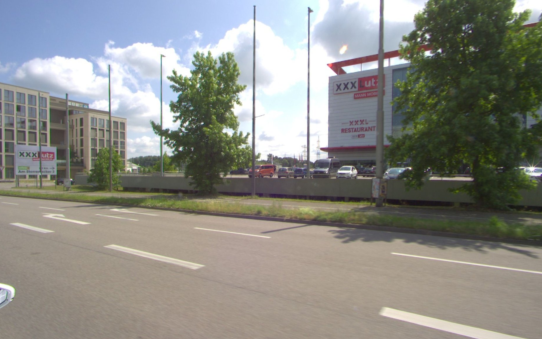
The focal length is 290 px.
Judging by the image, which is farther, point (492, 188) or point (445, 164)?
point (445, 164)

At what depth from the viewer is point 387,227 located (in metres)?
8.64

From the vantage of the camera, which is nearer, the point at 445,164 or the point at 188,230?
the point at 188,230

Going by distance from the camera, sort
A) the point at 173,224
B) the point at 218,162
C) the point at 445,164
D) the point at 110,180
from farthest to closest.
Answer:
1. the point at 110,180
2. the point at 218,162
3. the point at 445,164
4. the point at 173,224

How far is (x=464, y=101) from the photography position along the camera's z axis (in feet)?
35.6

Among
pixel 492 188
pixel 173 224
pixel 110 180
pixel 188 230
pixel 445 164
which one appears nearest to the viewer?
pixel 188 230

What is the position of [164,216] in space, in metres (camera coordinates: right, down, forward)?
(-4.33, 1.82, 11.57)

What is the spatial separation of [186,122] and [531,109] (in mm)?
18902

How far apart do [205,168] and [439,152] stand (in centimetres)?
1454

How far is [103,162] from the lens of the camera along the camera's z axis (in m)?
28.3

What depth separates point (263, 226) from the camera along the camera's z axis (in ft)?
30.3

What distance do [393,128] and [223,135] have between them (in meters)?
59.3

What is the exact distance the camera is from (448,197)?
17.5m

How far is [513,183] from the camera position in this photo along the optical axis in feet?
39.1

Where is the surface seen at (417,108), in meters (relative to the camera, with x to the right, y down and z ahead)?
(7.50, -3.02, 14.89)

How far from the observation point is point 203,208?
12934mm

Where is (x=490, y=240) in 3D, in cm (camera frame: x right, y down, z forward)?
(557, 173, 729)

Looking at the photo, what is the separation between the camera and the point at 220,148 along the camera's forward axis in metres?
19.6

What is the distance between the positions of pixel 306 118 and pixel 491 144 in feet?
46.0

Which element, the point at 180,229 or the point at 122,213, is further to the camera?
the point at 122,213

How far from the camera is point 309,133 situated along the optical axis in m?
22.7

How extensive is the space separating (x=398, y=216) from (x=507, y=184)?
5276 millimetres

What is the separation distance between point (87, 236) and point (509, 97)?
15.2m
